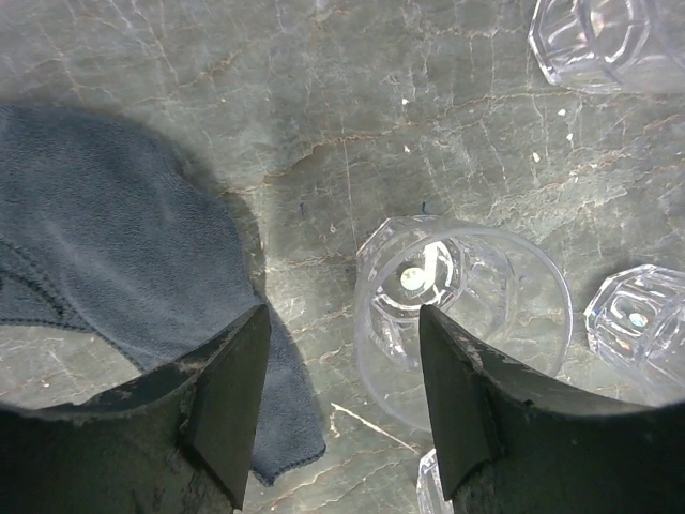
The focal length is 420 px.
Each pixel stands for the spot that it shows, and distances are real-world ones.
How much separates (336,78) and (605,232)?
178 millimetres

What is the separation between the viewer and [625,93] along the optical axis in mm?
224

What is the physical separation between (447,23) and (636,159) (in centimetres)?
13.2

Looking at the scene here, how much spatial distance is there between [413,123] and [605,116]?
0.107 m

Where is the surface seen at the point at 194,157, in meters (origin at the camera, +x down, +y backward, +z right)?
(-0.051, -0.214, -0.080)

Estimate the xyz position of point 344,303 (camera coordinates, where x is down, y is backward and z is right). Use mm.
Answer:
(27, -241, -3)

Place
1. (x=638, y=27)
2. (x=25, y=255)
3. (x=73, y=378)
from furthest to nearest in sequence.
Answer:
(x=73, y=378)
(x=638, y=27)
(x=25, y=255)

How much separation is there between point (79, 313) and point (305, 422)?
13.5 cm

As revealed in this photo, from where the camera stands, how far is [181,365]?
9.1 centimetres

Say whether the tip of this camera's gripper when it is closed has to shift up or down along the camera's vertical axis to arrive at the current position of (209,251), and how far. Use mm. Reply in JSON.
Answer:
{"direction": "up", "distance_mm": 22}

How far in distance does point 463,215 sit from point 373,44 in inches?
4.00

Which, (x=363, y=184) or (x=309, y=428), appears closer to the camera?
(x=363, y=184)

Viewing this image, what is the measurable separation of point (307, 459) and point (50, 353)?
0.160 metres

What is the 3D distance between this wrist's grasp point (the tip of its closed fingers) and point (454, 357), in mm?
58

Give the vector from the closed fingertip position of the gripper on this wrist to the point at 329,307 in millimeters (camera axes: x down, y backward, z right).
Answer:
(11, -92, -9)

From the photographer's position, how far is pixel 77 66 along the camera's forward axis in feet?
0.651

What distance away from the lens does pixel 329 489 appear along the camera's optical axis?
0.274 metres

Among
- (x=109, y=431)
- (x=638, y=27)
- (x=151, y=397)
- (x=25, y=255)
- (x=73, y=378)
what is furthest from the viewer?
(x=73, y=378)

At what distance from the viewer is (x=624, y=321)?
24.8 centimetres

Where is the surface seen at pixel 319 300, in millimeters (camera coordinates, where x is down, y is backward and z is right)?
(25, -240, -17)

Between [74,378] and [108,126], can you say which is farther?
[74,378]

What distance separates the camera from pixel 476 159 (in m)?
0.226

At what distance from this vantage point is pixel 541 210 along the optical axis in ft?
0.778

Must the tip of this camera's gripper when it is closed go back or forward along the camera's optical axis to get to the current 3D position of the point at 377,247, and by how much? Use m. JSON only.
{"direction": "forward", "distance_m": 0.074}

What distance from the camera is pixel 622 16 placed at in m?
0.214

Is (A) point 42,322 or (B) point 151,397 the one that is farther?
(A) point 42,322

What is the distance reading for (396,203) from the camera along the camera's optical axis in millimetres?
229
